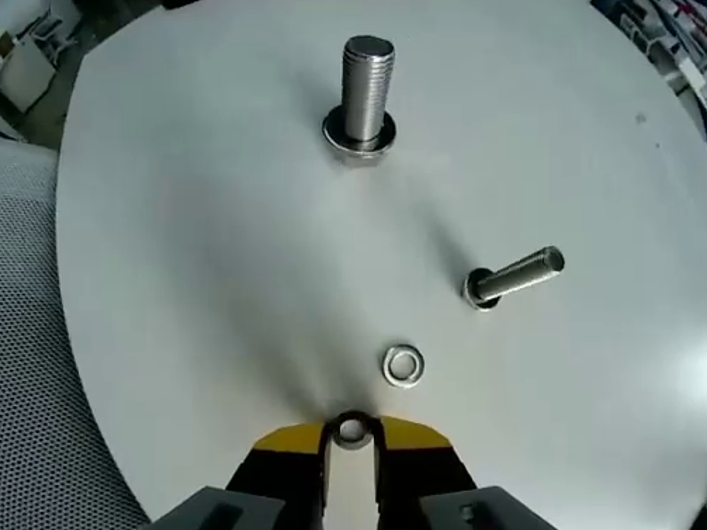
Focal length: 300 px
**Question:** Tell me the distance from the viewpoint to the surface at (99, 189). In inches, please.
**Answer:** About 5.4 inches from the camera.

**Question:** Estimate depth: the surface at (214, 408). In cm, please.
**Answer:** Estimated at 11.2 centimeters.

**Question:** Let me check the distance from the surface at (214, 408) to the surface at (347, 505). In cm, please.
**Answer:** Roughly 7.7 centimeters in a straight line.

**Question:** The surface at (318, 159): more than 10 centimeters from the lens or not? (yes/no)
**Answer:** yes

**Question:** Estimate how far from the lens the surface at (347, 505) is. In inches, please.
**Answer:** The surface at (347, 505) sits about 4.1 inches away.

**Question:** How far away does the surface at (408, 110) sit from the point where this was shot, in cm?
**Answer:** Roughly 15.8 centimeters from the viewpoint.

